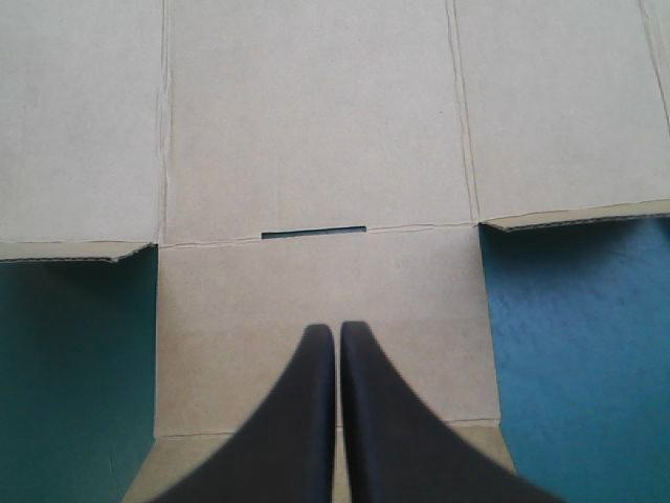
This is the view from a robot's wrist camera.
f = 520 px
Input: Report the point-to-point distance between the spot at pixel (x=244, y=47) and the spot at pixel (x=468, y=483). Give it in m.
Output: 0.307 metres
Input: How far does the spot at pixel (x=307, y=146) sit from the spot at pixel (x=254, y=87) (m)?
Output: 0.051 metres
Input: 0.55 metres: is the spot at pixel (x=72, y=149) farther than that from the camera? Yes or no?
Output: No
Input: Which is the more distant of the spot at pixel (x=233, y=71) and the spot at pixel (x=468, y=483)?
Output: The spot at pixel (x=233, y=71)
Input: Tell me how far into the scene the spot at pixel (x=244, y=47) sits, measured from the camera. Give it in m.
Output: 0.324 metres
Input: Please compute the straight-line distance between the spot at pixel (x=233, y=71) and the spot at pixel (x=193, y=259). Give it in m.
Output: 0.118 metres
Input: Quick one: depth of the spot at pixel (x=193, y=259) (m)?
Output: 0.298 metres
